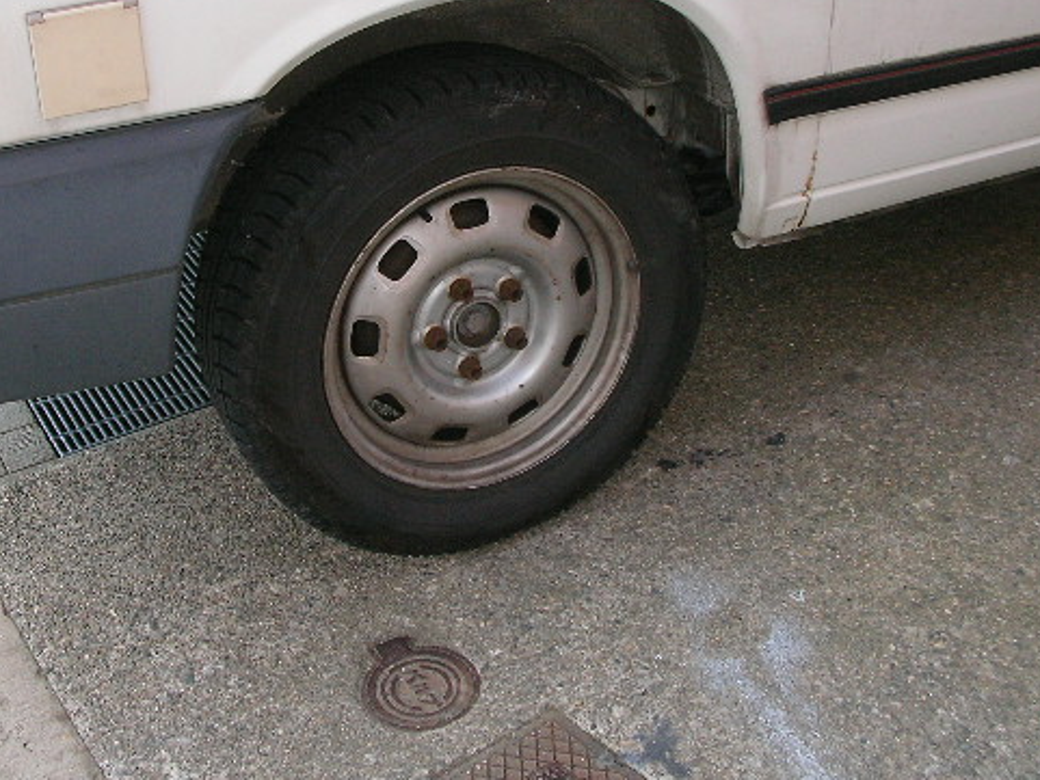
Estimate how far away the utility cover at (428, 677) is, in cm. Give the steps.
Opposite edges: (361, 683), (481, 683)
Actual size ≈ 13.6 cm
Size in pixels = 481 − 361 = 120 px
Focal length ≈ 1520 px
Distance from the camera = focal length × actual size / size in pixels = 1520 × 13.6 / 120 = 172.3 cm
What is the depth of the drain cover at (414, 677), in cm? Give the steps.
Opposite edges: (361, 685), (481, 684)
Actual size ≈ 13.6 cm
Size in pixels = √((481 − 361)² + (685 − 684)²) = 120 px
Distance from the camera = focal length × actual size / size in pixels = 1520 × 13.6 / 120 = 172.3 cm
